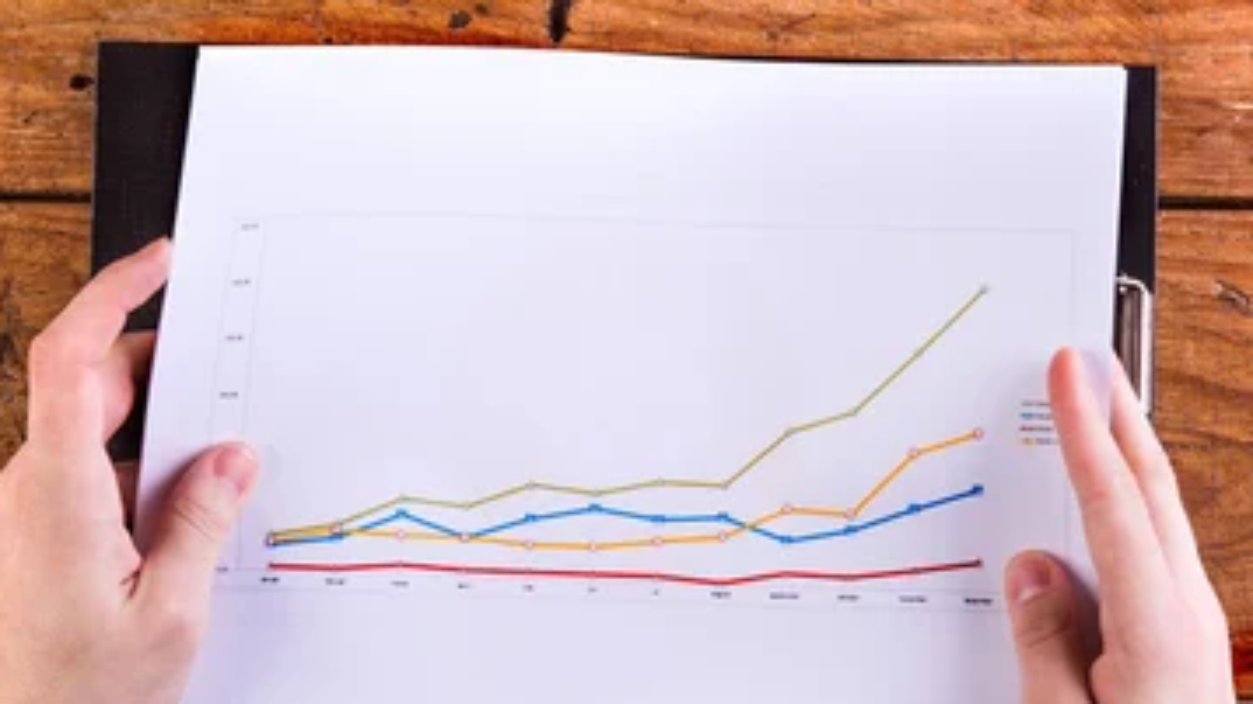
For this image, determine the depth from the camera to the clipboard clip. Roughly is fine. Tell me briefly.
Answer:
About 74 centimetres from the camera.
